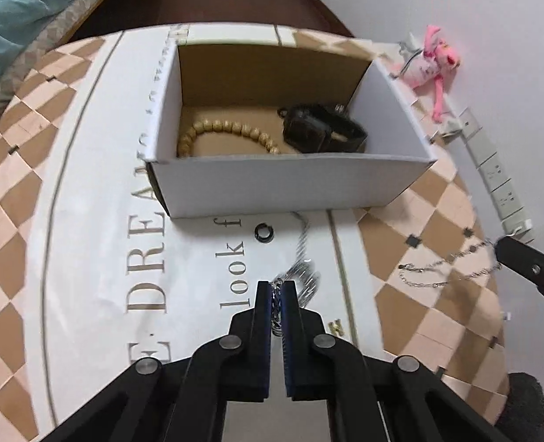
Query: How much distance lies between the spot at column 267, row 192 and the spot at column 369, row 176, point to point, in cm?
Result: Close to 6.6 cm.
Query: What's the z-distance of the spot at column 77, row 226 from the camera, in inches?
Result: Maybe 6.4 in.
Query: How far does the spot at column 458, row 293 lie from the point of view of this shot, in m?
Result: Somewhere near 0.197 m.
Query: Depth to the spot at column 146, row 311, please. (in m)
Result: 0.153 m from the camera.
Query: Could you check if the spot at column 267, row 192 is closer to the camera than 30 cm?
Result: Yep
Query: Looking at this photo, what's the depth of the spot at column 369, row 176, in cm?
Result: Close to 16.5 cm.
